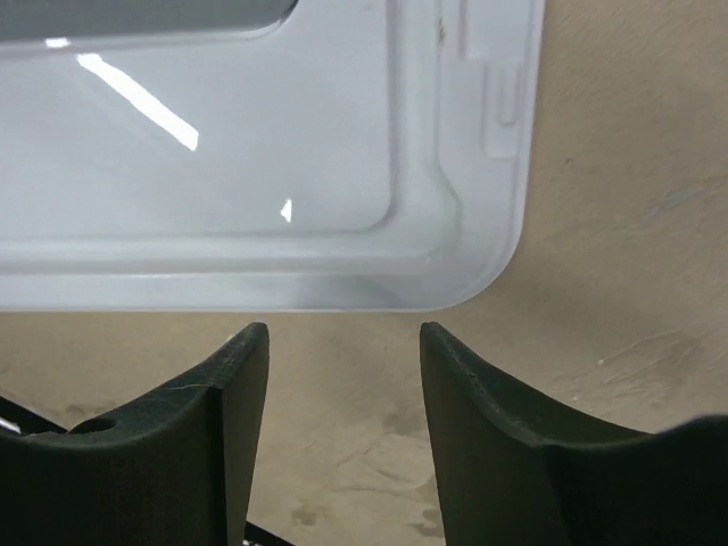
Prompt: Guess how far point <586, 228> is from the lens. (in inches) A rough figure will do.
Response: About 7 in

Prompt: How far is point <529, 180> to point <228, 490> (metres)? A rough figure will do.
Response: About 0.13 m

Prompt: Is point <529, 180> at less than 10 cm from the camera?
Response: No

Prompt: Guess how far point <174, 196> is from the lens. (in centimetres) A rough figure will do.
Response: About 17 cm

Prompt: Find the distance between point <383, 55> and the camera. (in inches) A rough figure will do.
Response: About 6 in

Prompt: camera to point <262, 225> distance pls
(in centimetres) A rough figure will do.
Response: About 18 cm

